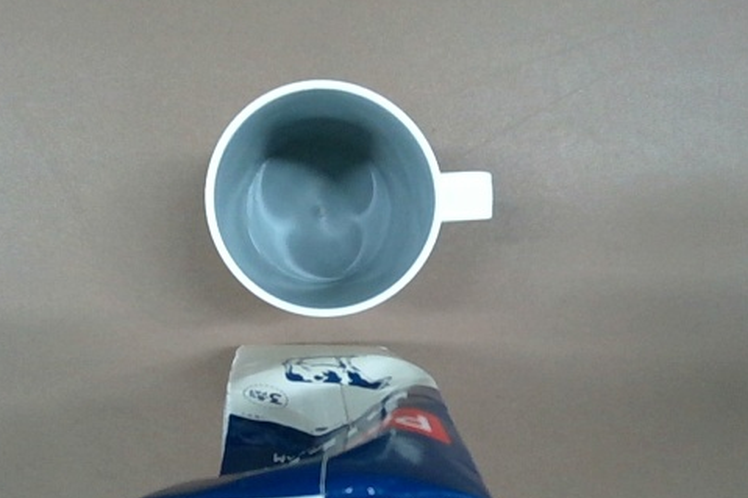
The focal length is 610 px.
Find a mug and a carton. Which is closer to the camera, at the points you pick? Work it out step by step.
Mug: pixel (324, 200), depth ~ 29.6 cm
Carton: pixel (320, 487), depth ~ 11.1 cm
Compare the depths: 11.1 < 29.6
Closer to the camera: carton
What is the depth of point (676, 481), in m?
0.348
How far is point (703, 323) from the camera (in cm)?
33.1
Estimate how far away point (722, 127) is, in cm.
31.1
